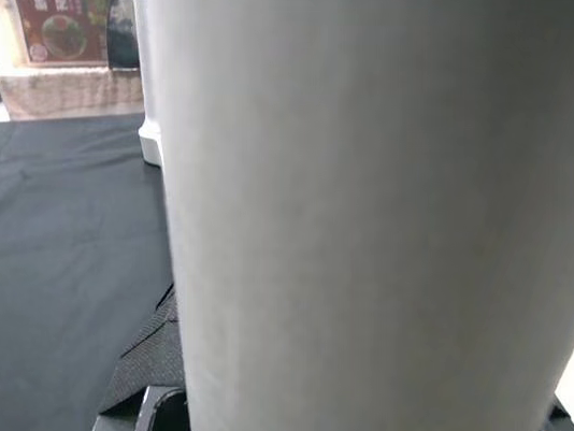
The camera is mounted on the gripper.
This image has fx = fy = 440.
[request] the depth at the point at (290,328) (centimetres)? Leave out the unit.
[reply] 5.2
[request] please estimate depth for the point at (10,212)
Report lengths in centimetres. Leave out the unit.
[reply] 40.0
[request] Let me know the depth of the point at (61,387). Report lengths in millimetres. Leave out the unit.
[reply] 244
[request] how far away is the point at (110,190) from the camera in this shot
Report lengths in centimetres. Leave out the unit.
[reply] 44.7
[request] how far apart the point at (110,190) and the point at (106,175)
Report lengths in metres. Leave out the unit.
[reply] 0.038
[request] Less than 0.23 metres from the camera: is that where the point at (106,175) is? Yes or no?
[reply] No
